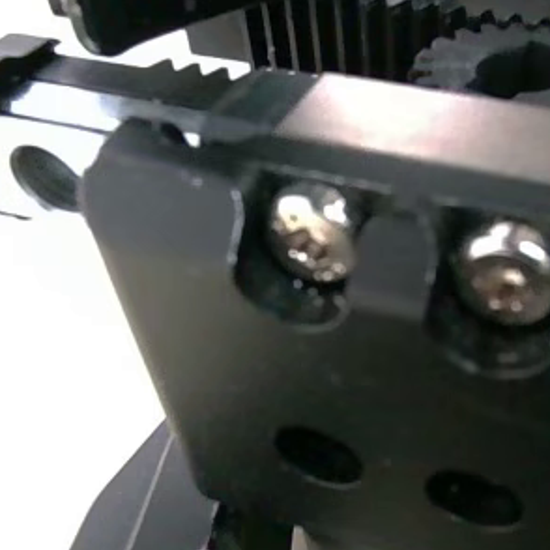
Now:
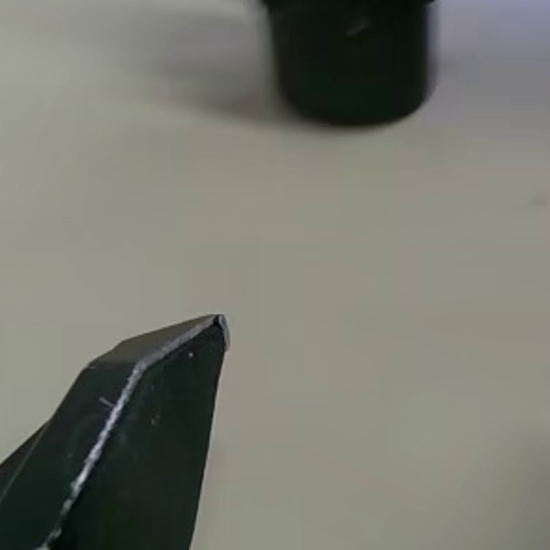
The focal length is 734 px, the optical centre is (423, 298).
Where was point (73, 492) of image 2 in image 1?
on the gripper
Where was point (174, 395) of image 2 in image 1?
on the gripper
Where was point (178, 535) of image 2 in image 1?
on the gripper
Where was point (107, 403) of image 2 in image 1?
on the gripper
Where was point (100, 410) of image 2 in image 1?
on the gripper
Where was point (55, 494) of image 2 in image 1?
on the gripper
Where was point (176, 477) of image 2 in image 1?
on the gripper
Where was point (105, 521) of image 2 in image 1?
on the gripper
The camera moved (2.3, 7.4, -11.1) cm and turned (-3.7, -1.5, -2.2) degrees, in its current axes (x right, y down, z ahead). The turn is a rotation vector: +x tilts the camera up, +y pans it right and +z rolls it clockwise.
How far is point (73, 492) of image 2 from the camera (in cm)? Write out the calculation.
Same point in image 1: it moves with the camera, so can't triangulate
Depth by eye ~ 6.0 cm
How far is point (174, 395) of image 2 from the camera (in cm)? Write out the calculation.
Same point in image 1: it moves with the camera, so can't triangulate
Depth by eye ~ 8.0 cm
